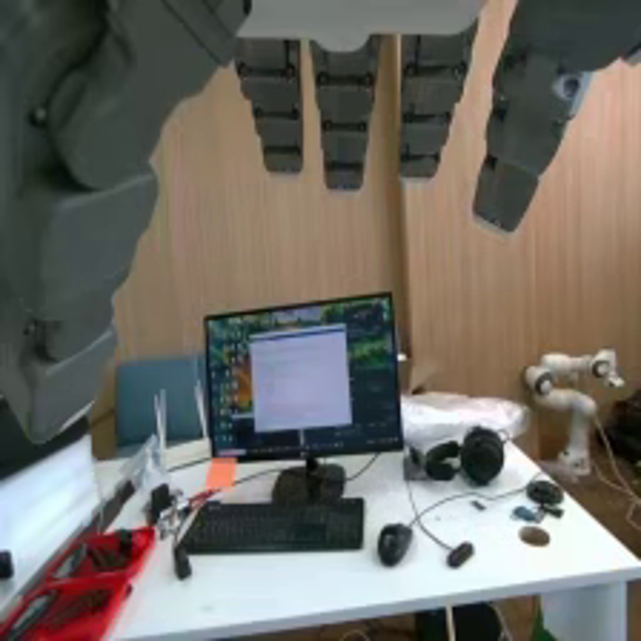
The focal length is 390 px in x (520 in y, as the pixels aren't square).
[request] camera distance: the white desk @ 316,588 less than the black monitor @ 304,379? Return a boolean.
[reply] True
[request] Please report the distance between the lens and pixel 482,150. Measure in cm.
[reply] ~259 centimetres.
[request] Estimate depth: pixel 284,550. Measure in cm.
[reply] ~89 centimetres.
[request] Determine the distance from the white desk @ 316,588 to the black monitor @ 304,379. Measure in cm.
[reply] ~42 centimetres.
[request] What's the depth of pixel 230,505 in this frame? Measure in cm.
[reply] ~106 centimetres.
[request] Any idea how far pixel 284,550 is from pixel 230,505? Measure in cm.
[reply] ~24 centimetres.
